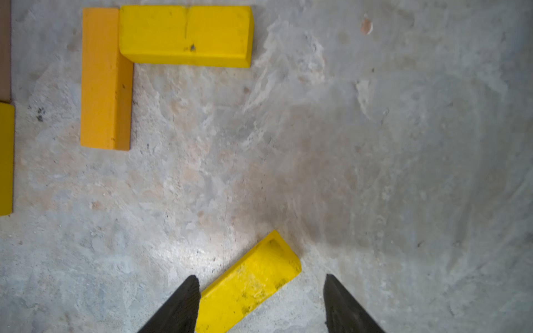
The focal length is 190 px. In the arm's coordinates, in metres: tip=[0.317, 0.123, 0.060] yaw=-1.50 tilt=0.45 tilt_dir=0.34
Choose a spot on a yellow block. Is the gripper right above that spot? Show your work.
Yellow block: at (269, 266)
Spot straight below the gripper: (265, 254)
Offset right in the image ~ 0.002 m
Offset up in the image ~ -0.008 m
Image right, in the arm's axes = (cos(yaw), sin(yaw)) = (cos(-1.50), sin(-1.50)) = (0.071, -0.997)
Image up, in the arm's axes = (-sin(yaw), cos(yaw)) = (0.997, 0.071)
Move = offset right * image right + offset up * image up = 0.002 * (0.071, -0.997) + (-0.008) * (0.997, 0.071) = (-0.008, -0.003) m
Target = tip + move = (0.317, 0.123) + (-0.008, -0.003) = (0.309, 0.120) m
Distance to move = sqrt((-0.008)**2 + (-0.003)**2) = 0.009 m
Lined up (within 0.02 m)? 0.009 < 0.02, so yes
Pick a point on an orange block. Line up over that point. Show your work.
Orange block: at (106, 68)
Spot straight below the gripper: (265, 254)
Offset right in the image ~ -0.116 m
Offset up in the image ~ 0.121 m
Image right, in the arm's axes = (cos(yaw), sin(yaw)) = (cos(-1.50), sin(-1.50)) = (0.071, -0.997)
Image up, in the arm's axes = (-sin(yaw), cos(yaw)) = (0.997, 0.071)
Move = offset right * image right + offset up * image up = -0.116 * (0.071, -0.997) + 0.121 * (0.997, 0.071) = (0.112, 0.124) m
Target = tip + move = (0.317, 0.123) + (0.112, 0.124) = (0.429, 0.247) m
Distance to move = sqrt(0.112**2 + 0.124**2) = 0.167 m
Already lined up (within 0.02 m)? 0.167 >= 0.02, so no
